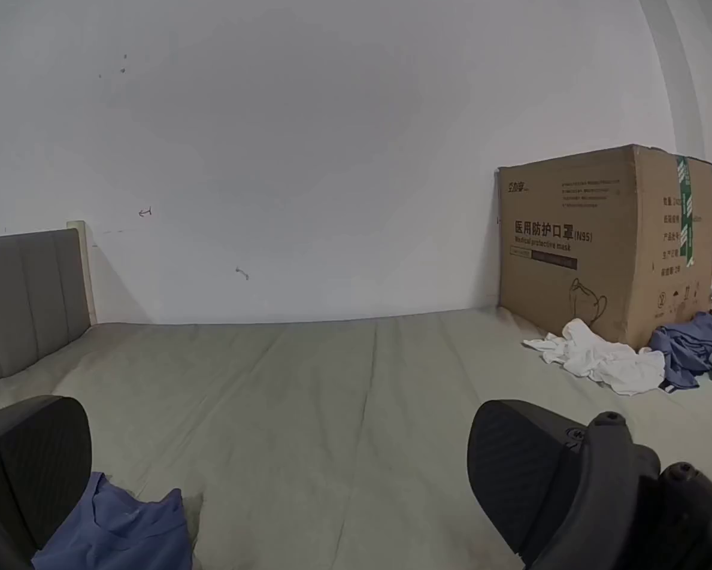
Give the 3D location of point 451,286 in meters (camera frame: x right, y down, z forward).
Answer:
(0.348, 0.011, 1.218)

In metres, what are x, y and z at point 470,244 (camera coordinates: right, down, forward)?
(0.420, -0.135, 1.200)

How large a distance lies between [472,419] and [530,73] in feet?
4.225

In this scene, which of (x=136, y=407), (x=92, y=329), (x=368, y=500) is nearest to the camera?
(x=368, y=500)

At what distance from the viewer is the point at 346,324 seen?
1.096 m

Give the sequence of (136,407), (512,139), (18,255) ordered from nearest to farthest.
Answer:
1. (136,407)
2. (18,255)
3. (512,139)

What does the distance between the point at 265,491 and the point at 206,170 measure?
0.960 meters

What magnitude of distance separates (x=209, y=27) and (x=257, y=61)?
0.237 metres

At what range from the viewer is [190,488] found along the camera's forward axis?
378 millimetres

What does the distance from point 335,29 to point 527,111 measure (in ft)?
2.617

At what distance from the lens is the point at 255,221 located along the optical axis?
1.055 metres

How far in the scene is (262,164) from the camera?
101.9cm

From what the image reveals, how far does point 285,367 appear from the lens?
0.783 meters

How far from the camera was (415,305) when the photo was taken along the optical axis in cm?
120.7

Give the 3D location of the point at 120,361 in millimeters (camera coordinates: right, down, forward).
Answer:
(-588, 220, 718)

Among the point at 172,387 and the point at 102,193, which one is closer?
the point at 172,387

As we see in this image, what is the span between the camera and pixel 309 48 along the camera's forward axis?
0.955 m

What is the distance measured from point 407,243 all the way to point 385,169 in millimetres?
260

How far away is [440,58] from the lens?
3.394 feet

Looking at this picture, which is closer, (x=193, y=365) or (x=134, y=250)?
(x=193, y=365)

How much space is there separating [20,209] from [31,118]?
38.7 centimetres

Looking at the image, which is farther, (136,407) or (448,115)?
(448,115)

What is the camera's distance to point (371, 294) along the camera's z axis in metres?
1.170
